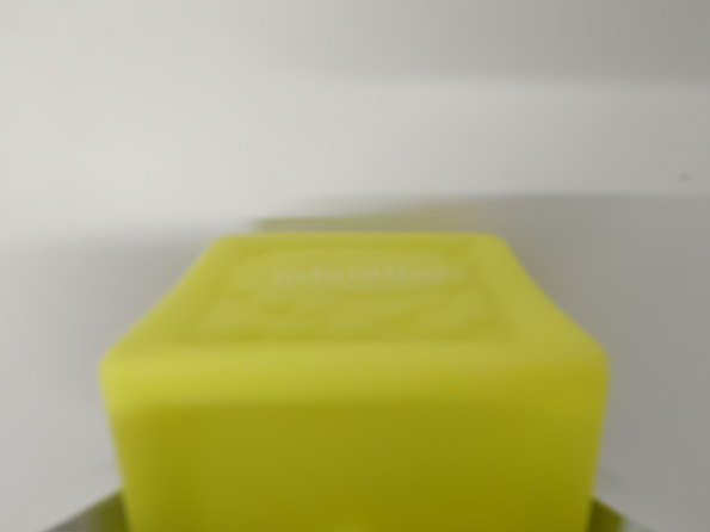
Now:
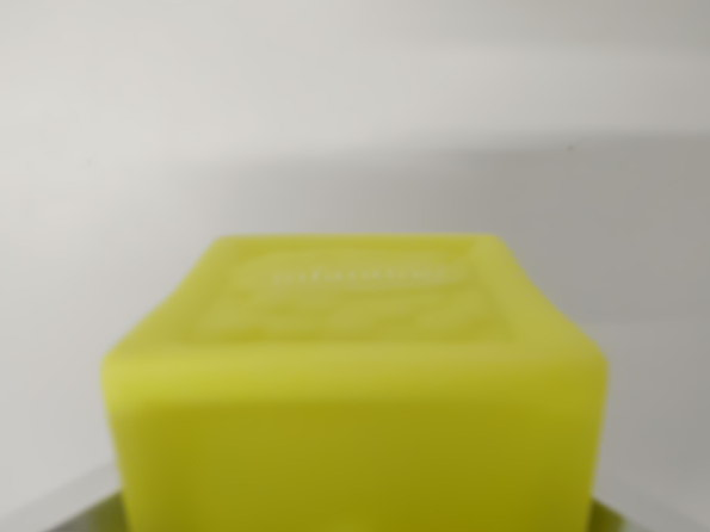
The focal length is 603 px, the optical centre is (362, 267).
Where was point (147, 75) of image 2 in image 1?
[22, 65]
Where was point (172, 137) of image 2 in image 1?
[66, 162]
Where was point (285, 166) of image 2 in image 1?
[244, 206]
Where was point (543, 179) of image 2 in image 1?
[644, 226]
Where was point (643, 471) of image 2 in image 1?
out of view
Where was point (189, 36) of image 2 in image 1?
[85, 2]
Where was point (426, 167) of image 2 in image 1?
[462, 207]
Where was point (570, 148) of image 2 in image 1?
[689, 178]
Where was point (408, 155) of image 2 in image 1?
[435, 189]
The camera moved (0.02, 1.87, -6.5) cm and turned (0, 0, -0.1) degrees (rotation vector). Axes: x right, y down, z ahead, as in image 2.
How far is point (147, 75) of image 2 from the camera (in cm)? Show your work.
In image 1: (22, 65)
Lens distortion: small
With the camera's turn undone = (22, 65) rotated by (0, 0, 0.1) degrees = (22, 64)
Disparity in x = 22 - 147 = -125 px
Pixels from centre = 22 - 362 = -340 px
Depth = (focal length · move right - pixels from centre · move ahead) / disparity = (603 · 0.02 - (-340) · (-6.5)) / (-125) = (12.06 - 2210) / (-125) = -2197.94 / (-125) = 17.6 cm
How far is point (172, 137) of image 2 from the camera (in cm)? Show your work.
In image 1: (66, 162)
Lens distortion: small
With the camera's turn undone = (66, 162) rotated by (0, 0, 0.1) degrees = (66, 161)
Disparity in x = 66 - 172 = -106 px
Pixels from centre = 66 - 362 = -296 px
Depth = (focal length · move right - pixels from centre · move ahead) / disparity = (603 · 0.02 - (-296) · (-6.5)) / (-106) = (12.06 - 1924) / (-106) = -1911.94 / (-106) = 18.0 cm
